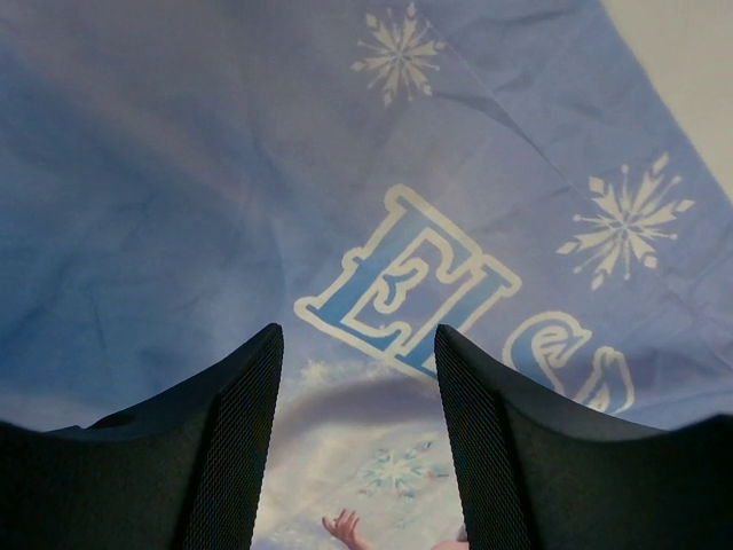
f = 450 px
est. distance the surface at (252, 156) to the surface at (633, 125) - 16.6 centimetres
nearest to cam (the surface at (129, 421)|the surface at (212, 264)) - the surface at (129, 421)
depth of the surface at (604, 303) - 25.1 centimetres
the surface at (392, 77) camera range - 16.3 centimetres
